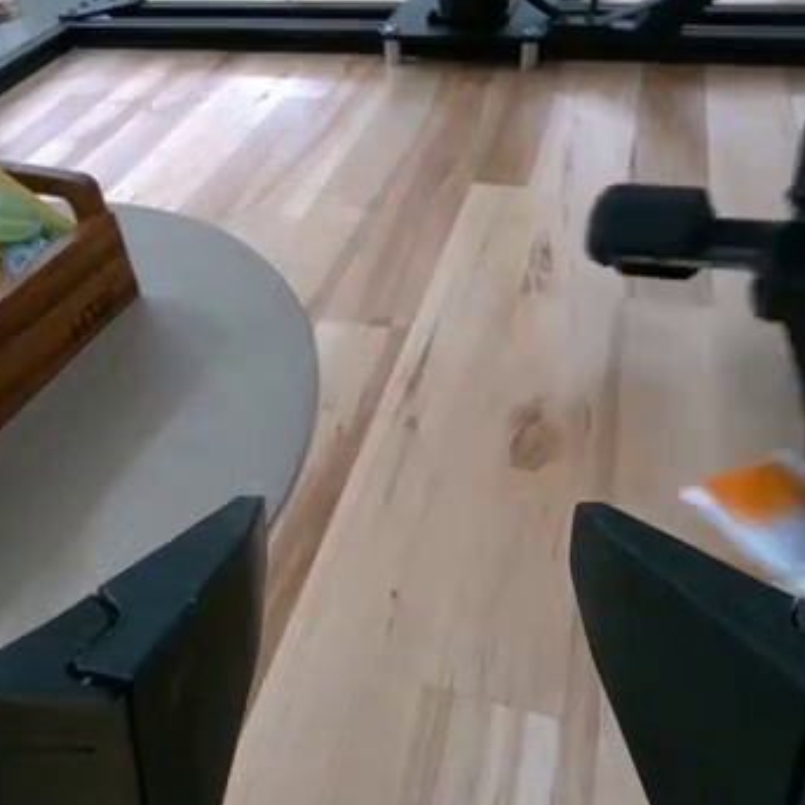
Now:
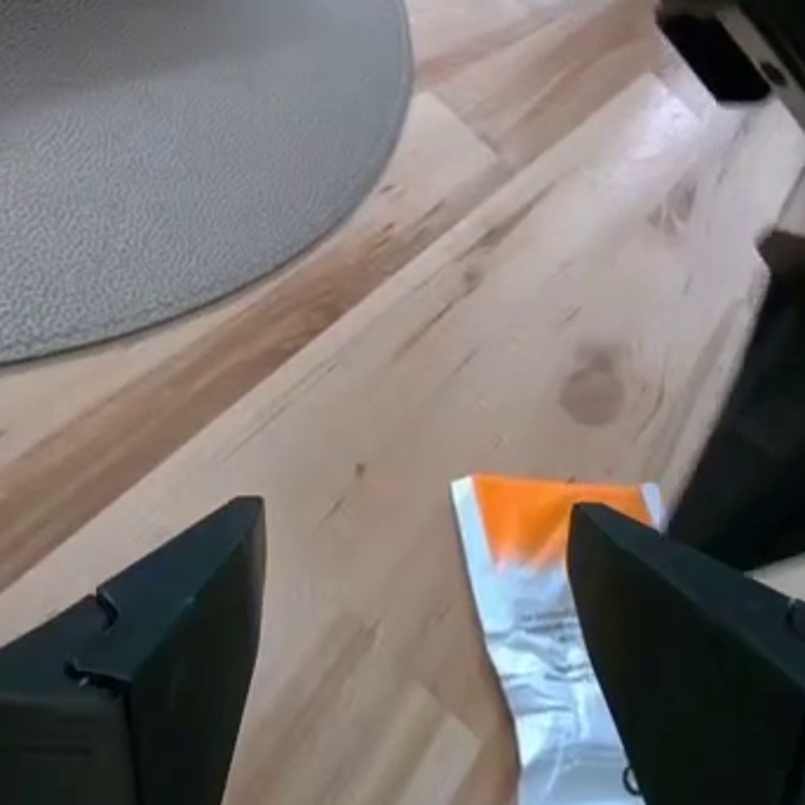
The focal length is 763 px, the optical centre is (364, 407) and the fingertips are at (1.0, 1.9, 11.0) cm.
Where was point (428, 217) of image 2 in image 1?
[362, 404]
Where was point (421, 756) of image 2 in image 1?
[521, 748]
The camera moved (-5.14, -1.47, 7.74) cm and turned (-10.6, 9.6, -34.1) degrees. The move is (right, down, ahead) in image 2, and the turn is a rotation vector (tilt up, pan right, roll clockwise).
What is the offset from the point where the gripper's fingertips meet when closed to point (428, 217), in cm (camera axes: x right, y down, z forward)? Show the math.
In image 1: (362, 404)
Lens distortion: small
Without the rotation = (362, 404) rotated by (10.6, -9.6, 34.1) degrees = (283, 230)
Disparity in x = 283 - 428 = -145 px
Pixels from centre = 283 - 364 = -81 px
Depth = (focal length · move right - pixels from centre · move ahead) / disparity = (763 · (-5.14) - (-81) · 7.74) / (-145) = (-3921.82 - (-626.94)) / (-145) = -3294.88 / (-145) = 22.7 cm
Right of the camera = (x - centre x) · depth / focal length = (428 - 364) · 22.7 / 763 = 1.9 cm
Down from the camera = (y - centre y) · depth / focal length = (217 - 407) · 22.7 / 763 = -5.7 cm
From the fingertips = (right, down, depth) - fingertips = (1.9, -5.7, 22.7) - (1.0, 1.9, 11.0) = (0.9, -7.6, 11.7) cm
Would the fingertips close on that exact spot? no
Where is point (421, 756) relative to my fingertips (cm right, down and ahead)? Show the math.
In image 1: (521, 748)
Lens distortion: small
Without the rotation = (521, 748) rotated by (10.6, -9.6, 34.1) degrees = (228, 588)
Disparity in x = 228 - 421 = -193 px
Pixels from centre = 228 - 364 = -136 px
Depth = (focal length · move right - pixels from centre · move ahead) / disparity = (763 · (-5.14) - (-136) · 7.74) / (-193) = (-3921.82 - (-1052.64)) / (-193) = -2869.18 / (-193) = 14.9 cm
Right of the camera = (x - centre x) · depth / focal length = (421 - 364) · 14.9 / 763 = 1.1 cm
Down from the camera = (y - centre y) · depth / focal length = (756 - 407) · 14.9 / 763 = 6.8 cm
From the fingertips = (right, down, depth) - fingertips = (1.1, 6.8, 14.9) - (1.0, 1.9, 11.0) = (0.1, 4.9, 3.9) cm
Would the fingertips close on that exact spot? no
